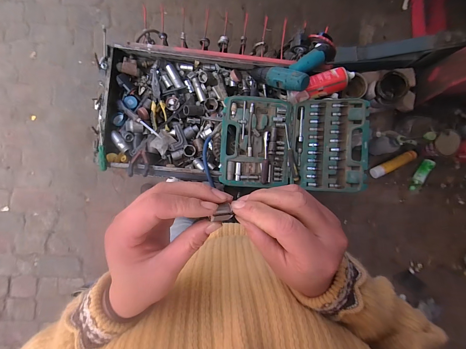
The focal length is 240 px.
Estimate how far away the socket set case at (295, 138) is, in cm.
64.2
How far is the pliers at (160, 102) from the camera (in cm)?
70.8
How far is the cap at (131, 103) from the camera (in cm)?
71.6
